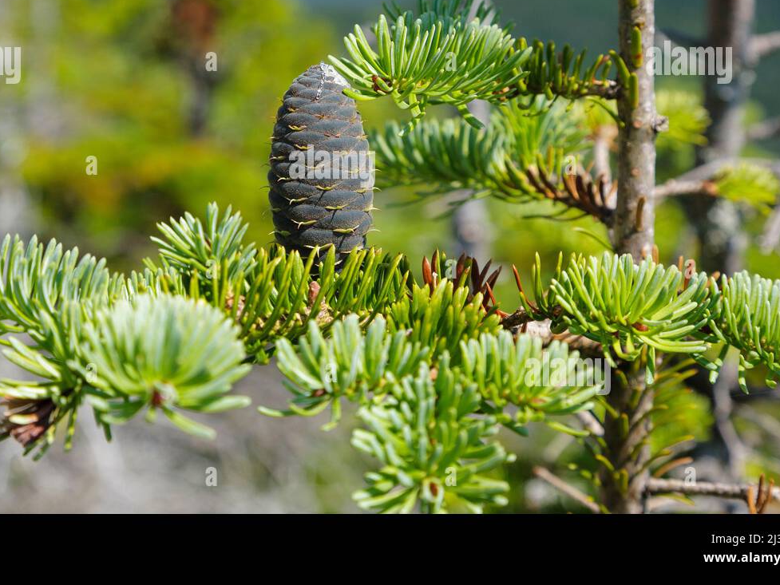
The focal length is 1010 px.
Prompt: What is the longest measurement of the dark blue-green cone?
(1) 3 centimetres (2) 1 centimetre (3) 12 centimetres (4) 6 centimetres
Response: (4)

Prompt: Where along the depth axis is the bare branch located at (705, 488), counting from the camera?
(1) 31 centimetres (2) 5 centimetres (3) 17 centimetres (4) 9 centimetres
Response: (1)

Prompt: How wide is the dark blue-green cone where the fingers would close on it? Round it.
Response: 3 centimetres

